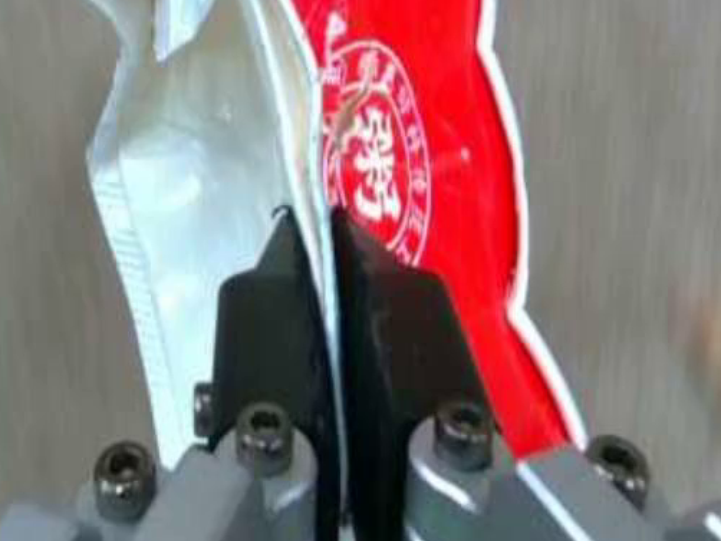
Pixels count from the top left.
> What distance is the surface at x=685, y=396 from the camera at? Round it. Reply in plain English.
I'd say 13 inches.
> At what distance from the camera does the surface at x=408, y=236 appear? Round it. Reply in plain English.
Roughly 6 inches from the viewpoint.
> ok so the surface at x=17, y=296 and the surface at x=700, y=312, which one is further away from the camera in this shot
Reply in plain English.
The farther one is the surface at x=700, y=312.
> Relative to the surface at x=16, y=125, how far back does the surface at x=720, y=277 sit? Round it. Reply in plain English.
2 inches behind.
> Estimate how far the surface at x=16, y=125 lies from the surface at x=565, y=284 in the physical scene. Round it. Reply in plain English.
My estimate is 10 inches.
